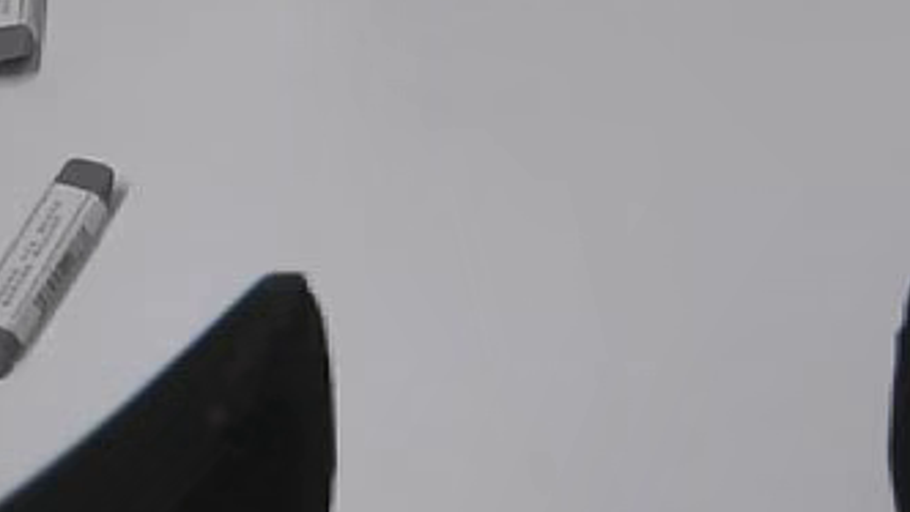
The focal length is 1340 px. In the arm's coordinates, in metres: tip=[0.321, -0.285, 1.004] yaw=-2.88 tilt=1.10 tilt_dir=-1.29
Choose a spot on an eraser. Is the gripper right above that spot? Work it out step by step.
Eraser: pixel (31, 264)
Going straight down, the gripper lands: below the image
Error right in the image: about -0.165 m
Error up in the image: about 0.144 m
Image right, in the arm's axes = (cos(yaw), sin(yaw)) = (cos(-2.88), sin(-2.88)) = (-0.966, -0.259)
Image up, in the arm's axes = (-sin(yaw), cos(yaw)) = (0.259, -0.966)
Move = error right * image right + error up * image up = -0.165 * (-0.966, -0.259) + 0.144 * (0.259, -0.966) = (0.197, -0.096) m
Goal = tip + move = (0.321, -0.285) + (0.197, -0.096) = (0.518, -0.381) m
Length of the move = sqrt(0.197^2 + (-0.096)^2) = 0.219 m
Lined up (within 0.02 m)? 0.219 >= 0.02, so no
